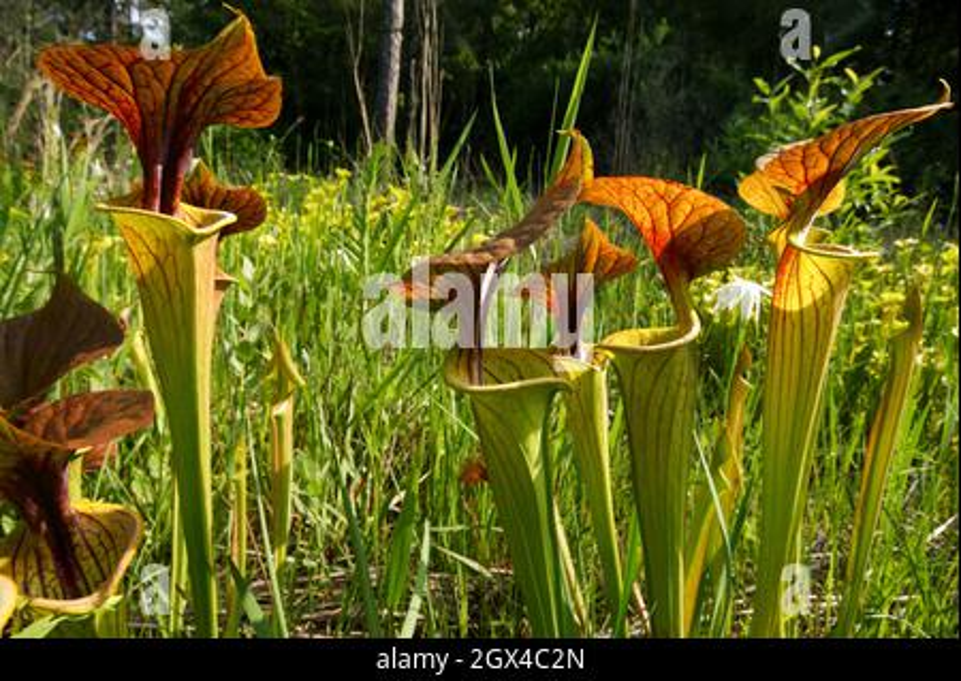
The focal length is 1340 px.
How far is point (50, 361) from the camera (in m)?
0.694
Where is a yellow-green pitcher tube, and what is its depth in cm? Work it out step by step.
Location: (182, 363)
Edges: (169, 218), (208, 637)
Size in the image = √((208 − 169)² + (637 − 218)²) = 421 px
Physical size ≈ 21.8 cm
Distance from the camera = focal length × physical size ÷ size in the image = 1340 × 21.8 ÷ 421 = 69.4 cm
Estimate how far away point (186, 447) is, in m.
0.704
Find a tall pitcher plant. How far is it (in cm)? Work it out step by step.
Location: (180, 231)
Edges: (171, 52), (206, 632)
Size in the image = √((206 − 171)² + (632 − 52)²) = 581 px
Physical size ≈ 30.1 cm
Distance from the camera = focal length × physical size ÷ size in the image = 1340 × 30.1 ÷ 581 = 69.4 cm
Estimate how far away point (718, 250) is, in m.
0.756
